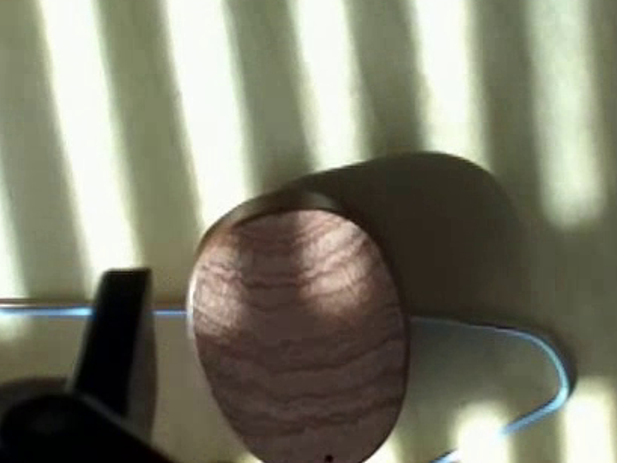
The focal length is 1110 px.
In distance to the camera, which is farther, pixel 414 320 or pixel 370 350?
pixel 414 320

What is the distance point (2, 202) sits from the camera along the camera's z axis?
27.0cm

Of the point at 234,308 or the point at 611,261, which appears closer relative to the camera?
the point at 234,308

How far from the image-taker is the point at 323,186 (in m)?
0.28

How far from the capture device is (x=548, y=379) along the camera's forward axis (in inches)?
12.02

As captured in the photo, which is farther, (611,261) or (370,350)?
(611,261)

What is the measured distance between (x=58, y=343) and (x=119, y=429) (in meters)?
0.17

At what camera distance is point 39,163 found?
0.27m

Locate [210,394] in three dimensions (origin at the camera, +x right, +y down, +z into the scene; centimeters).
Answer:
(-2.6, 4.2, 29.1)

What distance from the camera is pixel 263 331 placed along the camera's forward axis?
260 millimetres

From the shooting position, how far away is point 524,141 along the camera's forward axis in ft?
0.94

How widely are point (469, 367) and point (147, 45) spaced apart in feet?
0.40

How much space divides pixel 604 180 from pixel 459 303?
1.94 inches

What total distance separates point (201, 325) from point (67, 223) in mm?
45

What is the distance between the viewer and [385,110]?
0.28 meters

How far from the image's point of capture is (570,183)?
0.952 ft

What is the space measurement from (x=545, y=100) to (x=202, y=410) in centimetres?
11.9

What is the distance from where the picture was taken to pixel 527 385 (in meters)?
0.30

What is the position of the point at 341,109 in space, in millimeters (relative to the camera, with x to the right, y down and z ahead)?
(8, -31, 276)

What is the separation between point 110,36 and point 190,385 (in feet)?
0.30

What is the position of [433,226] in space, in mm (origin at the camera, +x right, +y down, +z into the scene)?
(32, -1, 288)
